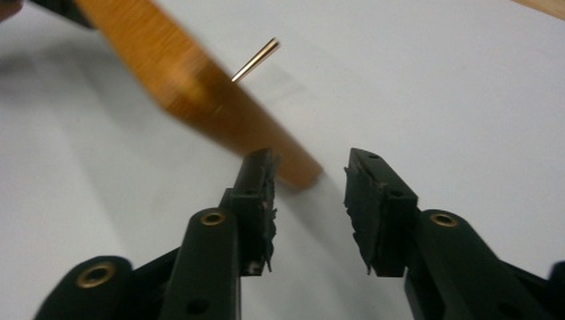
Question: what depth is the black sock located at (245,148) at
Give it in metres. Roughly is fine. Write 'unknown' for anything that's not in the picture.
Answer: unknown

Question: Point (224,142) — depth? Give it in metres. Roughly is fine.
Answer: That's 0.10 m.

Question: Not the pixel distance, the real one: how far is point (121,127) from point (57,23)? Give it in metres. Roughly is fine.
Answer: Around 0.18 m.

